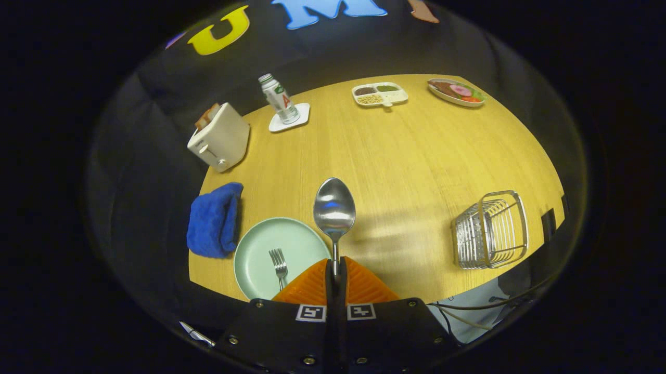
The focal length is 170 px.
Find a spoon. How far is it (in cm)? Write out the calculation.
Pixel: (335, 210)
Endpoints: (320, 230), (354, 219)
Size in the image = √((354 - 320)² + (230 - 219)²) = 36 px
Real size ≈ 3.3 cm
Distance = focal length × real size / size in the image = 170 × 3.3 / 36 = 15.6 cm
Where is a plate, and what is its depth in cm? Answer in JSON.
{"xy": [260, 259], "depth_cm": 26.9}
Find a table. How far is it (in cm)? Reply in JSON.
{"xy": [416, 156], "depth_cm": 30.9}
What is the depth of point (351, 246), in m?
0.248
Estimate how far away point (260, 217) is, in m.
0.324
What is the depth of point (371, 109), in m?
0.426
